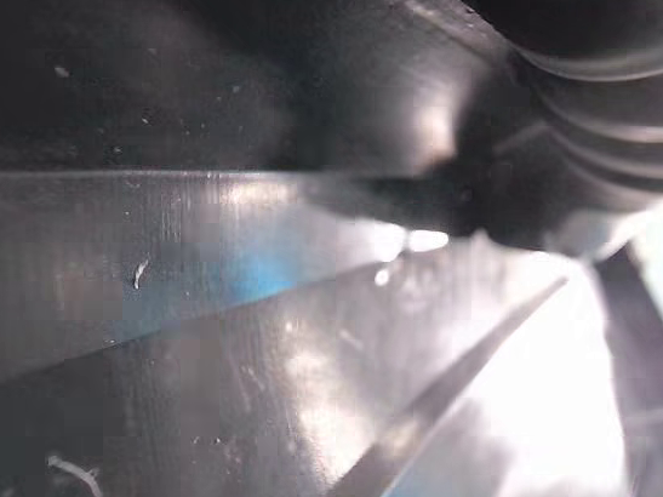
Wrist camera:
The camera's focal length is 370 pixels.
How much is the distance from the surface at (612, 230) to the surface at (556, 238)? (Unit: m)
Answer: Roughly 0.020 metres
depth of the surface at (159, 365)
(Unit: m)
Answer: Roughly 0.068 metres
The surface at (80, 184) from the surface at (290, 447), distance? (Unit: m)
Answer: Roughly 0.066 metres
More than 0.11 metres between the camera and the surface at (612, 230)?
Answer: No
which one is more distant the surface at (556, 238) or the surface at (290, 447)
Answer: The surface at (556, 238)
